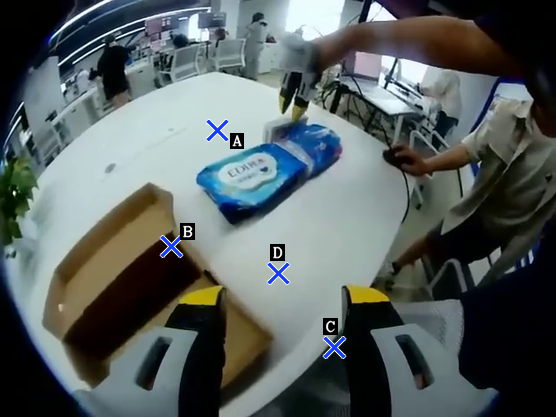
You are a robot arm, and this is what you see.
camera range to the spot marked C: 19.6 centimeters.
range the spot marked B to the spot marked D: 15.0 centimeters.
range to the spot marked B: 18.0 centimeters.
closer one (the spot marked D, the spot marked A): The spot marked D.
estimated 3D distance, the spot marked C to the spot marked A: 52.6 centimeters.
